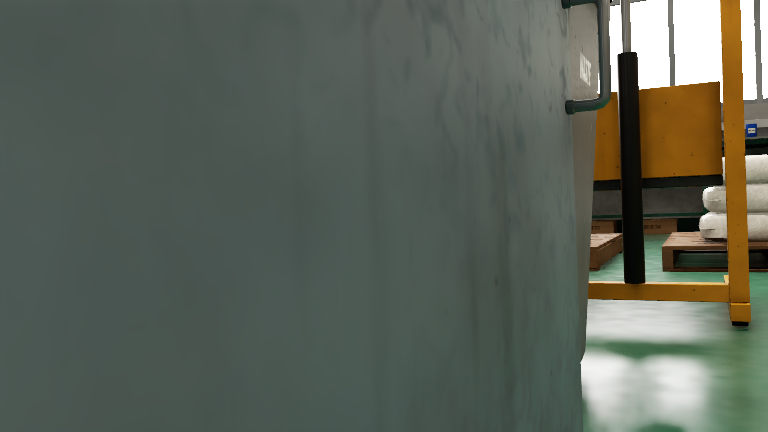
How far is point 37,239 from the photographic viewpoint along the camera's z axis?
143 millimetres

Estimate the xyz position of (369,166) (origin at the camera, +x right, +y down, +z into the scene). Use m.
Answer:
(-0.006, -0.021, 0.286)

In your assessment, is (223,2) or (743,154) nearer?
(223,2)

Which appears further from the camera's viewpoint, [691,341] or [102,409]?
[691,341]

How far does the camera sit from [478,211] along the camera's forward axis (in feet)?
1.38

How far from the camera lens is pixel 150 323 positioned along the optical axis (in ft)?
0.56

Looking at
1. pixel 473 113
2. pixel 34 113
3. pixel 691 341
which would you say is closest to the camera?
pixel 34 113

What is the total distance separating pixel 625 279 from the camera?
6.570 feet

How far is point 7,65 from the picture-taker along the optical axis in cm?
13.8

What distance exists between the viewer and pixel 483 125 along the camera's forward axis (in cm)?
43.6

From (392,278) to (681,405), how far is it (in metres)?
1.10

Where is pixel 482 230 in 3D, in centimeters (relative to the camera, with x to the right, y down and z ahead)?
(6.3, 0.9, 42.7)

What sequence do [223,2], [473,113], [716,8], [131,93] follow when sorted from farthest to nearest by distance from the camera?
1. [716,8]
2. [473,113]
3. [223,2]
4. [131,93]

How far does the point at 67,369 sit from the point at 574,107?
0.62 m

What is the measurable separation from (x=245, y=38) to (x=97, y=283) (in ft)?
0.30

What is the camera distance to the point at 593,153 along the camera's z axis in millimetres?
1480

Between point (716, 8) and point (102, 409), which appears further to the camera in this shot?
point (716, 8)

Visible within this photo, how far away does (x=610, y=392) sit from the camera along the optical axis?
1316 millimetres

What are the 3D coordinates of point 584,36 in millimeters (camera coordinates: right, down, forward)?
(390, -349, 1308)

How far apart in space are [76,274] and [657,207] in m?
6.89

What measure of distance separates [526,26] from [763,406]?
0.98m

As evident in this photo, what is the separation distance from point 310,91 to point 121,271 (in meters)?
0.11

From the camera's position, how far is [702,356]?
1570 millimetres
